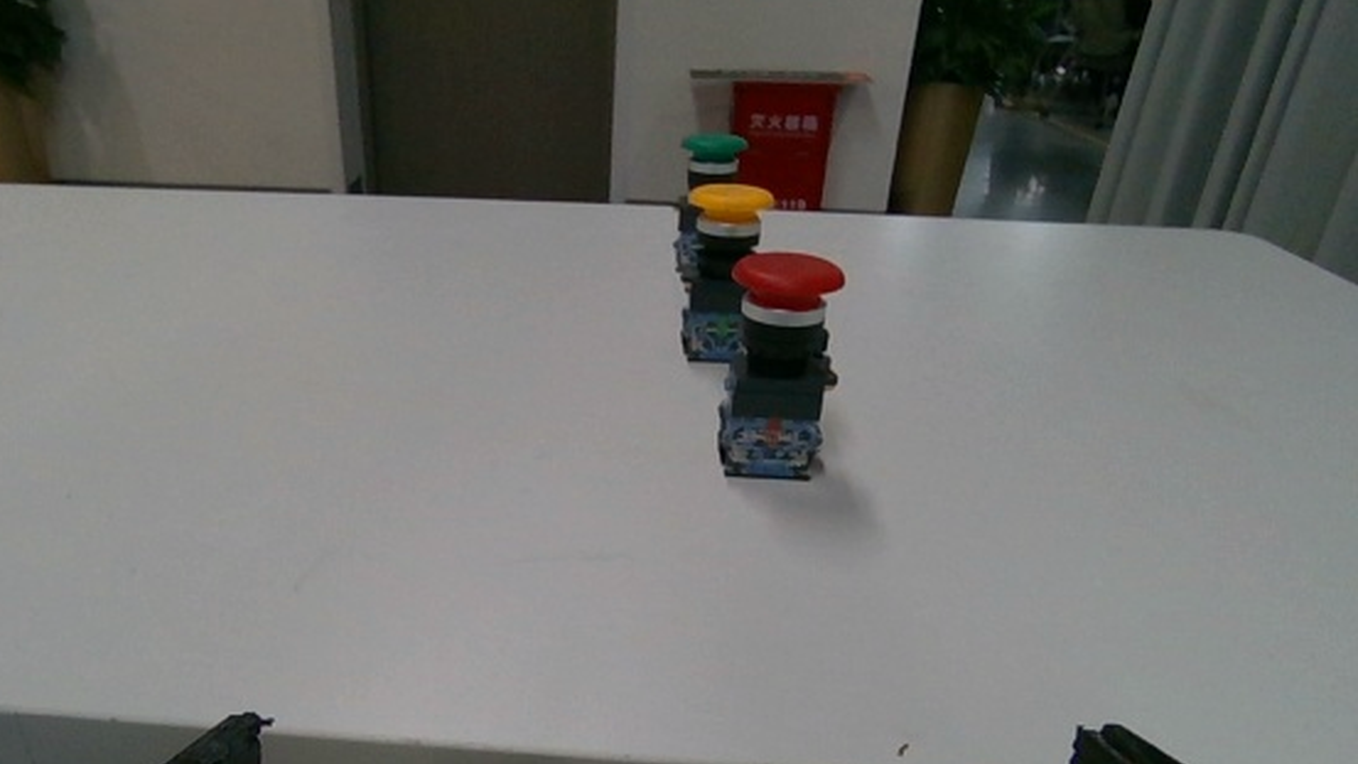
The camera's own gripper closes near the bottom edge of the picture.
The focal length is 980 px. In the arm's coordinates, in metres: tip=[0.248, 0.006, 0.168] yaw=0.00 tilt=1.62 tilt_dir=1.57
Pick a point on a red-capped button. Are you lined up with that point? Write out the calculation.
Red-capped button: at (777, 374)
Going straight down, the gripper lands: below the image
Error right in the image ≈ 0.061 m
Error up in the image ≈ 0.244 m
Image right, in the arm's axes = (cos(yaw), sin(yaw)) = (cos(0.00), sin(0.00)) = (1.000, 0.000)
Image up, in the arm's axes = (-sin(yaw), cos(yaw)) = (0.000, 1.000)
Move = error right · image right + error up · image up = 0.061 · (1.000, 0.000) + 0.244 · (0.000, 1.000) = (0.061, 0.244) m
New position = tip + move = (0.248, 0.006) + (0.061, 0.244) = (0.309, 0.250) m
Distance to move = √(0.061² + 0.244²) = 0.252 m
Lined up (within 0.02 m)? 0.252 ≥ 0.02, so no
